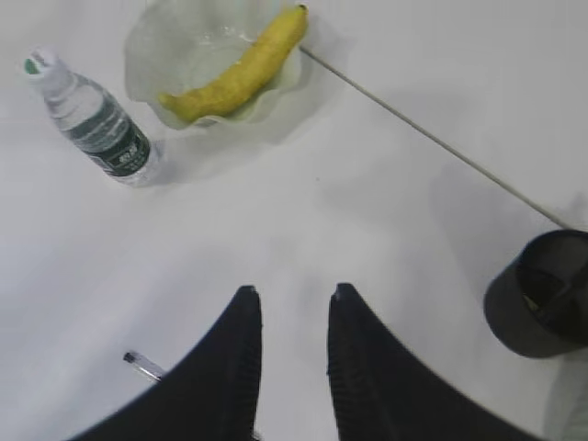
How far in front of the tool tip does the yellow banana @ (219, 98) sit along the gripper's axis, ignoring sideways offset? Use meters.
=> Close to 0.42 m.
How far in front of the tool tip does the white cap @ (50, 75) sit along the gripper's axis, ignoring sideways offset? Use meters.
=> Close to 0.29 m.
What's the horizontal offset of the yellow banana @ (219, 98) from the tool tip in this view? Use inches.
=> 3 in to the left, more or less.
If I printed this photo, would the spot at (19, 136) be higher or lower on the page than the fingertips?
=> In the photo, the spot at (19, 136) appears higher than the fingertips.
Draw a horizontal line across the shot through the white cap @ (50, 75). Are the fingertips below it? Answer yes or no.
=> Yes.
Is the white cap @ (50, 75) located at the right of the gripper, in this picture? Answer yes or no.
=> No.
